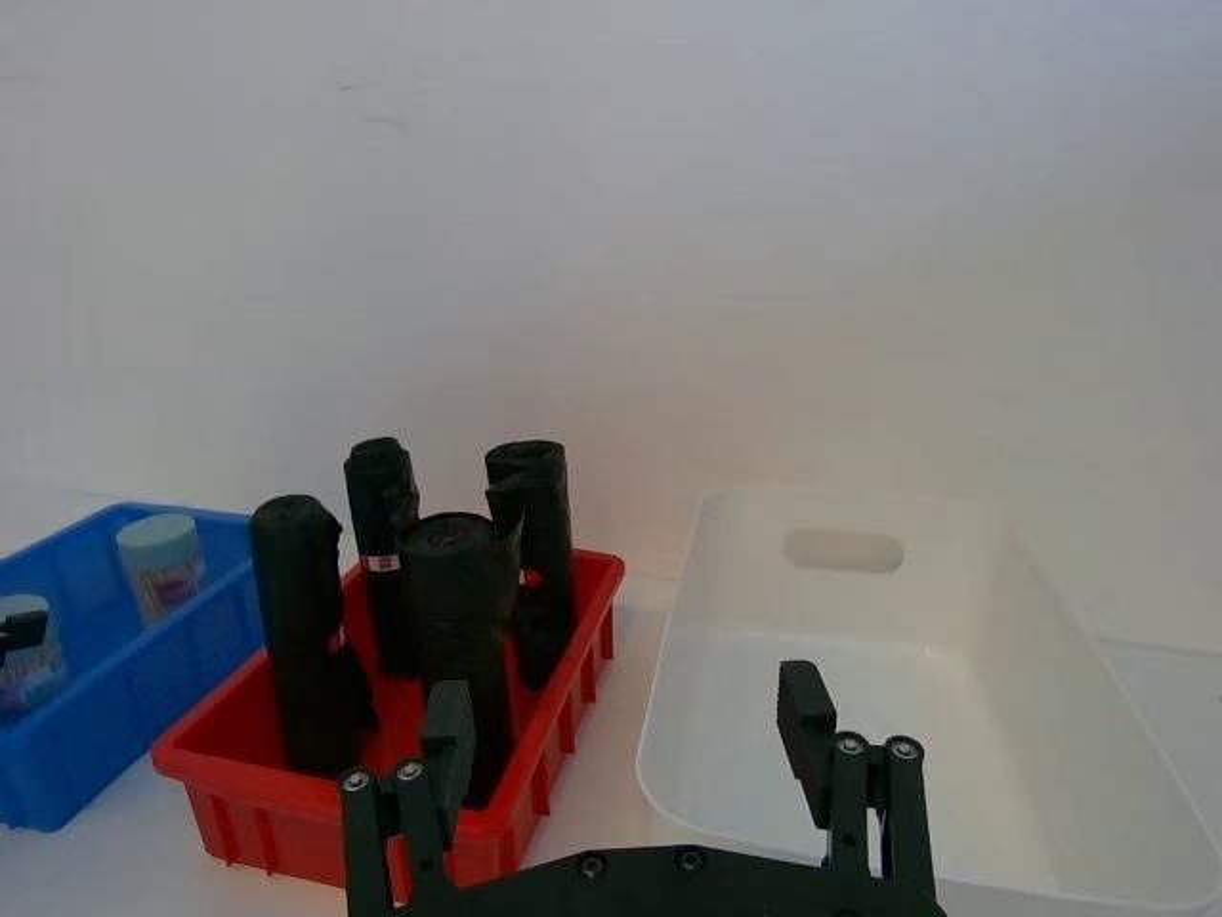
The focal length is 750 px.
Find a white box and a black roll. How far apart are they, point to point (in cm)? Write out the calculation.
White box: pixel (930, 621), depth: about 51.1 cm
Black roll: pixel (325, 698), depth: about 39.7 cm
Gap in the image plane: about 37.0 cm
Depth gap = 51.1 - 39.7 = 11.4 cm
Straight-line distance = sqrt(gap in the image plane^2 + depth gap^2) = sqrt(37.0^2 + 11.4^2) = 38.7 cm
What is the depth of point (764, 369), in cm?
54.0
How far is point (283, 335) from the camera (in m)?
0.64
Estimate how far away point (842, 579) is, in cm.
52.1
